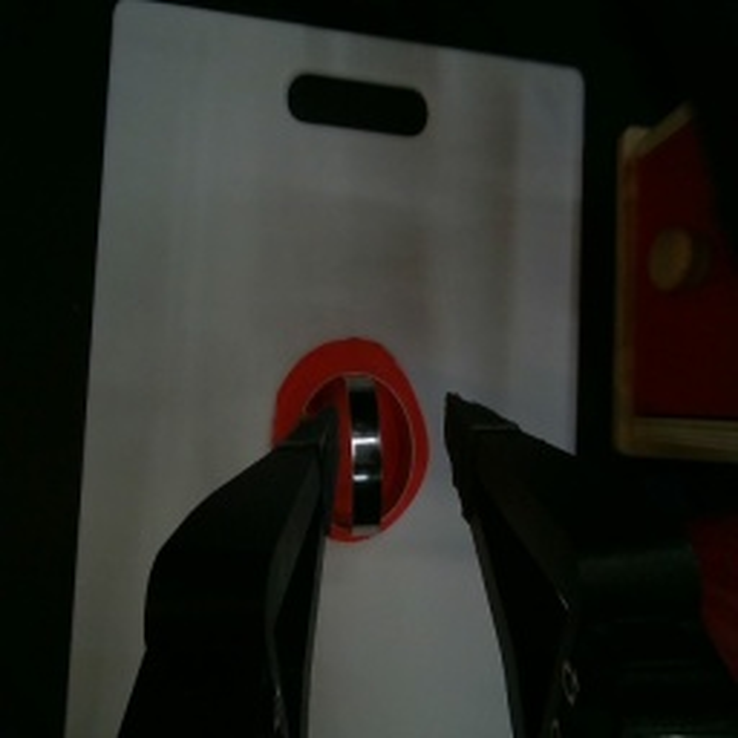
3D dist the white cutting board @ column 206, row 347 to the spot at column 96, row 381 ... 60 mm
distance from camera to the white cutting board @ column 206, row 347 ... 248 mm
depth of the spot at column 151, row 185 ... 247 mm
the spot at column 93, row 526 camera distance ... 240 mm
the spot at column 410, row 304 depth ... 258 mm
the spot at column 96, row 381 range from camera ... 242 mm
the spot at column 174, row 459 z-depth ... 245 mm
